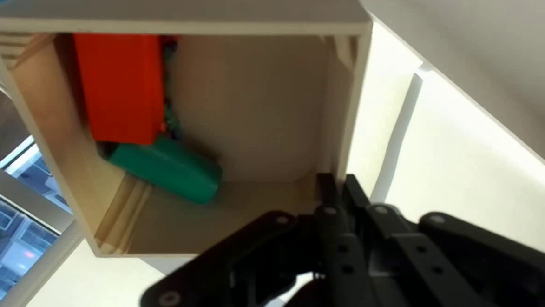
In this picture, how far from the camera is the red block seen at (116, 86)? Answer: Its depth is about 6.5 inches.
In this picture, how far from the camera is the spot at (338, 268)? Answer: Its depth is about 3.5 inches.
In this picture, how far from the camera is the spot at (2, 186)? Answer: Its depth is about 28.4 inches.
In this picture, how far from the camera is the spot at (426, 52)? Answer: Its depth is about 51.7 inches.
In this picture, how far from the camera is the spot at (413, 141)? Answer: Its depth is about 45.9 inches.
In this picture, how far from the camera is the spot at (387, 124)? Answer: Its depth is about 46.7 inches.
